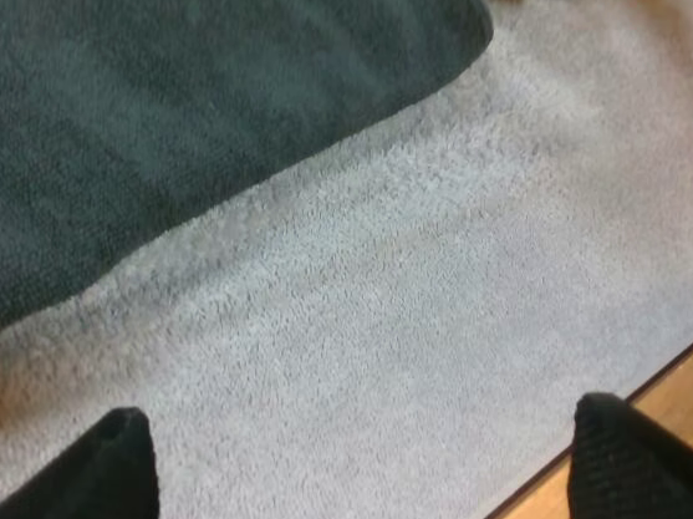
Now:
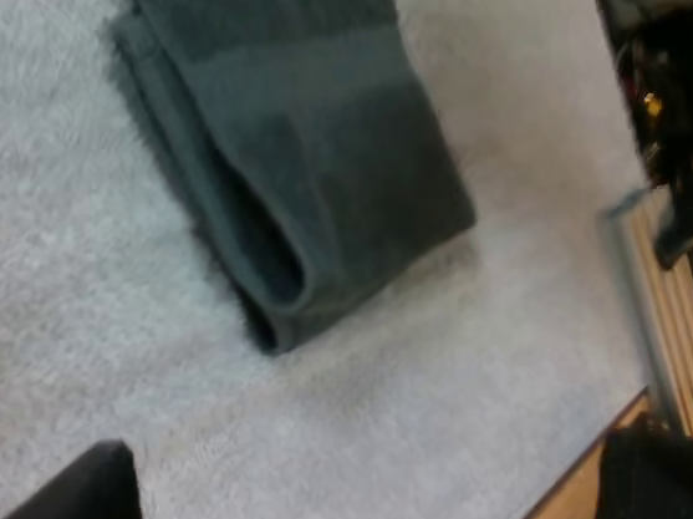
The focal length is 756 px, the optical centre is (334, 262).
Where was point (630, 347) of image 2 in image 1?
out of view
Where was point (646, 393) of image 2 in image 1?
out of view
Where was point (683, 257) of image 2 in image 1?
out of view
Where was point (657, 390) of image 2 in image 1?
out of view
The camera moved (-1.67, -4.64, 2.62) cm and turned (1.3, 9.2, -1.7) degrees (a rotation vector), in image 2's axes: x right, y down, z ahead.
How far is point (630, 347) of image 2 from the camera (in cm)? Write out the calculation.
Match in image 1: out of view, so can't triangulate
Estimated depth ~ 51.5 cm
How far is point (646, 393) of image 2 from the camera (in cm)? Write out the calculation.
Match in image 1: out of view, so can't triangulate
Estimated depth ~ 52.1 cm
